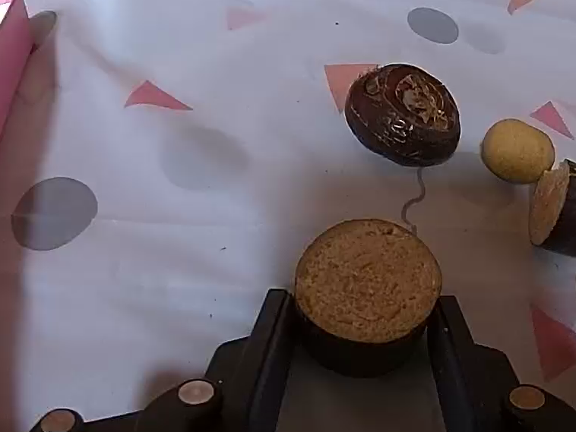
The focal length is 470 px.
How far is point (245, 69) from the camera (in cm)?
19.0
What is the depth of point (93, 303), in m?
0.11
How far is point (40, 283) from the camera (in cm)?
10.6
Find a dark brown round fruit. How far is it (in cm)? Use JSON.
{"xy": [403, 115], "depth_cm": 16.2}
